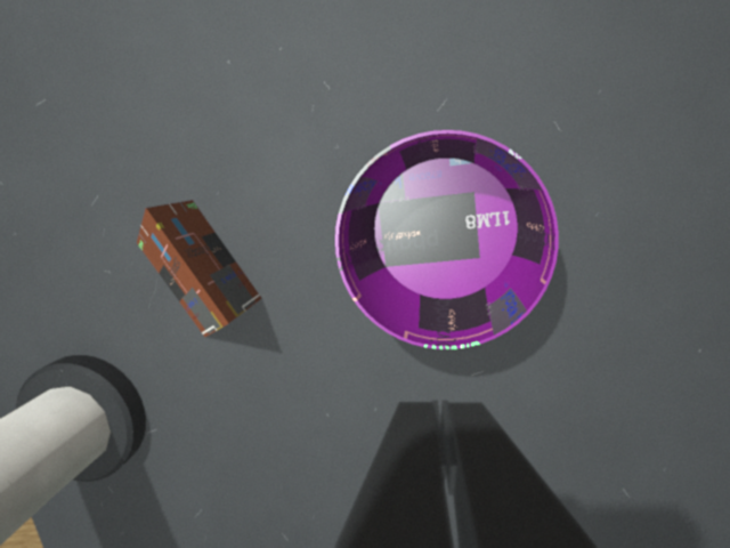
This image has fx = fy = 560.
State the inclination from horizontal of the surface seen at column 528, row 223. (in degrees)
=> Around 73 deg.
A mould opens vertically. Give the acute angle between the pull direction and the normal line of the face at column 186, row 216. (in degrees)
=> Around 90 deg.
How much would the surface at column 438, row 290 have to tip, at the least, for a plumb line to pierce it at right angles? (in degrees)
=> Around 0 deg.
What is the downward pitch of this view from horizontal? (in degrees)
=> Around 75 deg.
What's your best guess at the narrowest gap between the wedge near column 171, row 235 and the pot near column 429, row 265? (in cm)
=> Around 7.1 centimetres.
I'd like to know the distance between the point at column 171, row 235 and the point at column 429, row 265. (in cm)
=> Around 15.3 centimetres.
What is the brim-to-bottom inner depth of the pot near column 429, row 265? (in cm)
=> Around 5.4 centimetres.
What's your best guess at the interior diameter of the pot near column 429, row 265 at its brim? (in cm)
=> Around 11.0 centimetres.
